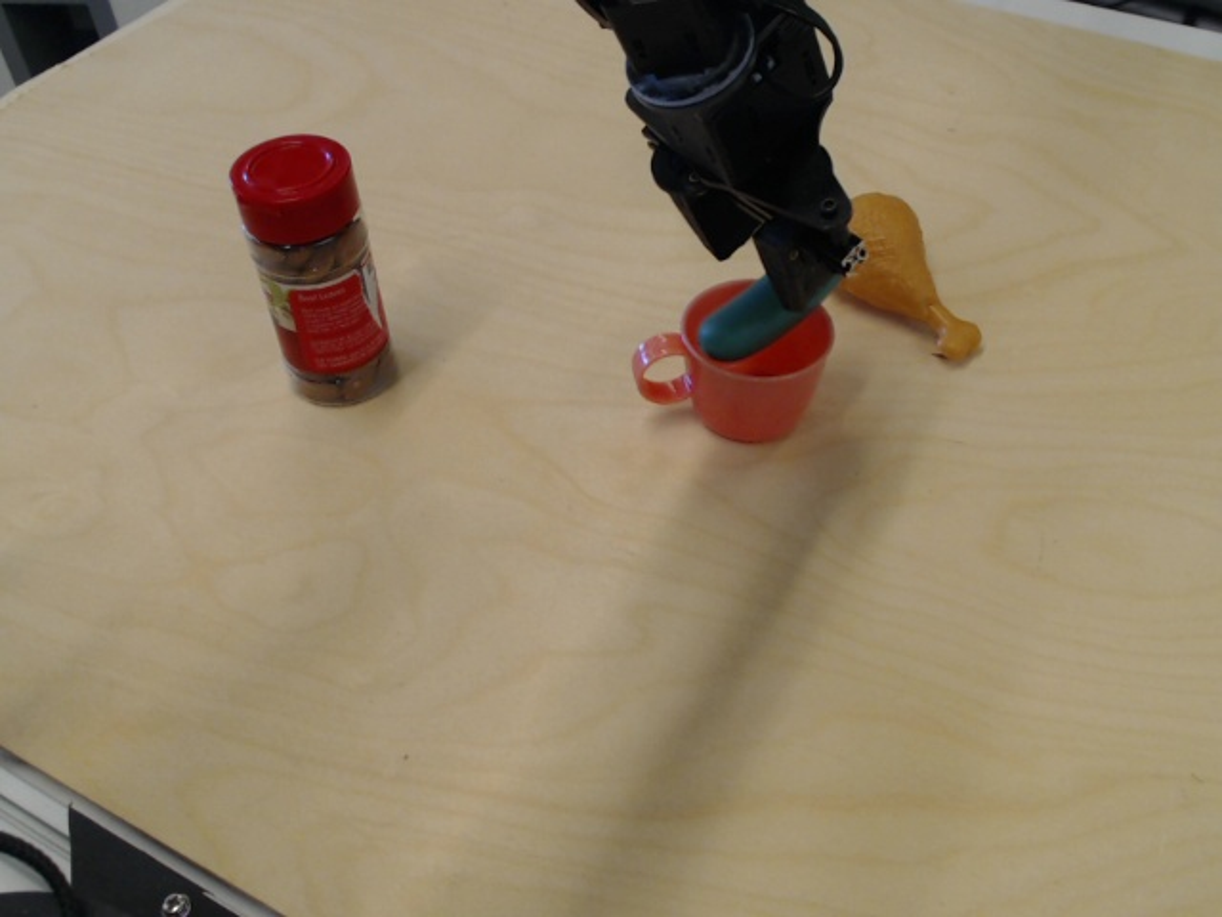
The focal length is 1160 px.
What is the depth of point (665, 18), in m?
0.314
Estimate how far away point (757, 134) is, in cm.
36.0
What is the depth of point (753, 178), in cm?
37.0
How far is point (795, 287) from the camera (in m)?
0.390
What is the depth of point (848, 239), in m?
0.366
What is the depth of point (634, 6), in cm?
31.3
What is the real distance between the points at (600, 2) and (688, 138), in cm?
6.0
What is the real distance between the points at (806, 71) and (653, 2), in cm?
6.8
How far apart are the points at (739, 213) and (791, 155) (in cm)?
7.1
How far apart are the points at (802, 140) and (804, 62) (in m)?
0.025
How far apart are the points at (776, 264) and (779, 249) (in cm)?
1.2
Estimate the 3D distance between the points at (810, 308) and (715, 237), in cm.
5.3
